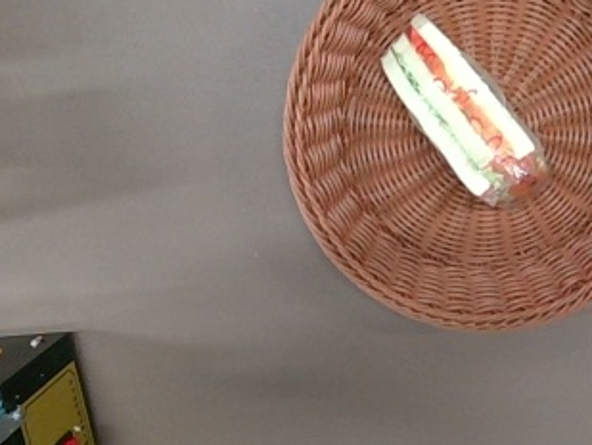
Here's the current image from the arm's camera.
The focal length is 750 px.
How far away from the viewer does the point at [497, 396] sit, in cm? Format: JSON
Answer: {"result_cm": 61.9}
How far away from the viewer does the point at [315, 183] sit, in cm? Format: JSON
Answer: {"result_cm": 56.1}
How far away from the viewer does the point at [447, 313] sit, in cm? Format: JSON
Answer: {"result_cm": 55.5}
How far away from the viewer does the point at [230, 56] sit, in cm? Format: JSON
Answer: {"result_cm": 60.1}
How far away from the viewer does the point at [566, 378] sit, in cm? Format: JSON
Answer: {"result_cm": 60.5}
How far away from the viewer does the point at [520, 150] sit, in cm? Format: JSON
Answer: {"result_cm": 44.9}
